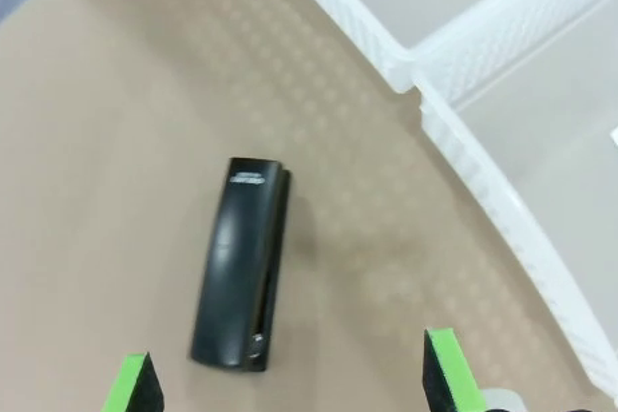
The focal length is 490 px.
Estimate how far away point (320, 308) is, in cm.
27.5
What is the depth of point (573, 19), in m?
0.255
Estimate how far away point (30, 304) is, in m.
0.318
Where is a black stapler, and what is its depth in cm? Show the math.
Position in the image: (242, 266)
Endpoints: (227, 368), (259, 159)
Span in pixels = √((259 - 227)² + (368 - 159)²) = 211 px
Actual span ≈ 10.9 cm
Distance from the camera = focal length × actual span / span in pixels = 490 × 10.9 / 211 = 25.3 cm
